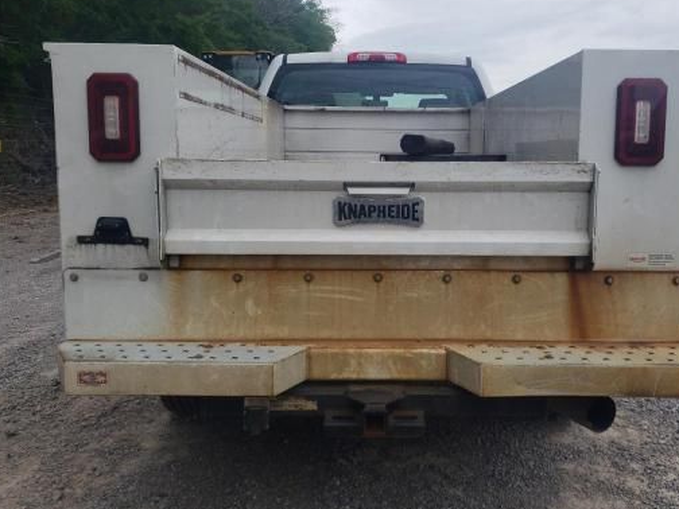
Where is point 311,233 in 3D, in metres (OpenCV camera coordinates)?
(-0.11, -0.08, 2.79)

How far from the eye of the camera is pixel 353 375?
9.11 ft

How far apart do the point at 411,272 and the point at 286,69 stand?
149 inches

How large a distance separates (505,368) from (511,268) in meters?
0.42

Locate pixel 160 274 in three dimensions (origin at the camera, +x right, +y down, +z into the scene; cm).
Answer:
(-69, 8, 283)

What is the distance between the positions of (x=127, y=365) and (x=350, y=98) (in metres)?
4.03

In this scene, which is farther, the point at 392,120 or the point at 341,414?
the point at 392,120

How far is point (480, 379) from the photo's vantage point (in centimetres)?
258

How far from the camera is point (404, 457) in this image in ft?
11.9

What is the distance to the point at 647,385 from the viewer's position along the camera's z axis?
2.61 meters

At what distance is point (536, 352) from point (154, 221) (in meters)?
1.56

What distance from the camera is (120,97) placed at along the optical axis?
273 cm

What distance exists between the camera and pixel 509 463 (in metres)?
3.55

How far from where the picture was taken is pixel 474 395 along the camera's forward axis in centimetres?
274

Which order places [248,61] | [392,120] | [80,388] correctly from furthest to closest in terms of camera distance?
[248,61]
[392,120]
[80,388]

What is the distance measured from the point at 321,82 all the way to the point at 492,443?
3552mm

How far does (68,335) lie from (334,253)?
110 cm

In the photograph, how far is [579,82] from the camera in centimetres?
271

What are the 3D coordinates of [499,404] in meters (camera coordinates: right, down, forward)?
(0.63, 0.60, 2.82)

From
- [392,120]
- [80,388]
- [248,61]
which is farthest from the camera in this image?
[248,61]

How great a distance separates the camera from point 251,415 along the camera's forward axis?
280cm

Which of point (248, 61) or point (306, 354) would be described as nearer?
point (306, 354)

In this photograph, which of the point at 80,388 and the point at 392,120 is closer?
the point at 80,388
